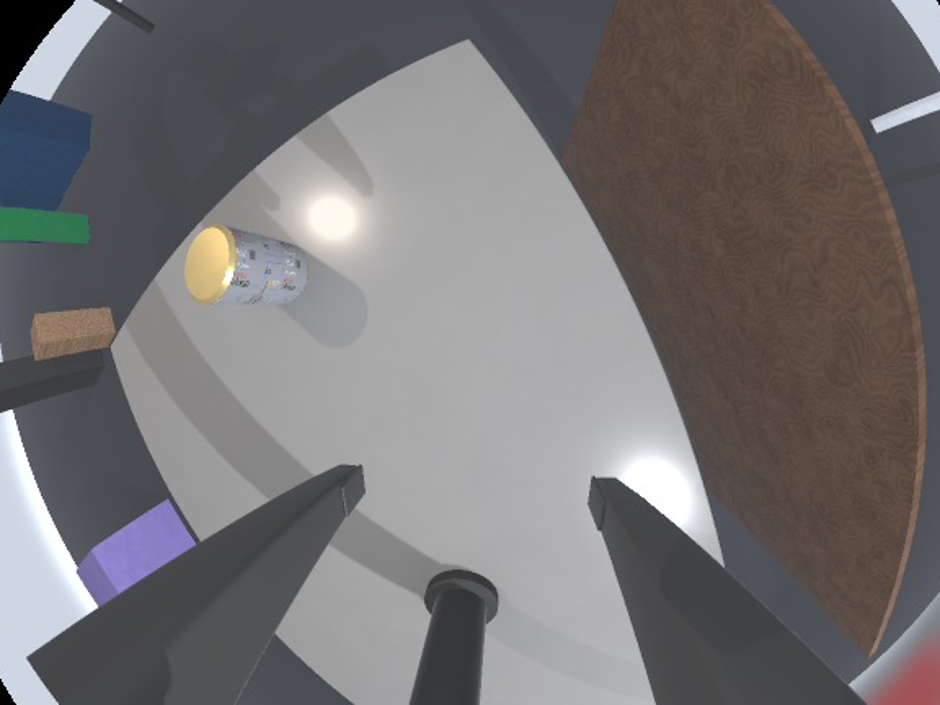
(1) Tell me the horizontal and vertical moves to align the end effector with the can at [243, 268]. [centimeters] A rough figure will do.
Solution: 19 centimetres left, 11 centimetres up
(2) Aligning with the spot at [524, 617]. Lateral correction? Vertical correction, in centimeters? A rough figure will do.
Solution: 3 centimetres right, 31 centimetres down
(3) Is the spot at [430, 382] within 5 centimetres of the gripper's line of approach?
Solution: nope
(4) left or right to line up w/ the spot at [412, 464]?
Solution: left
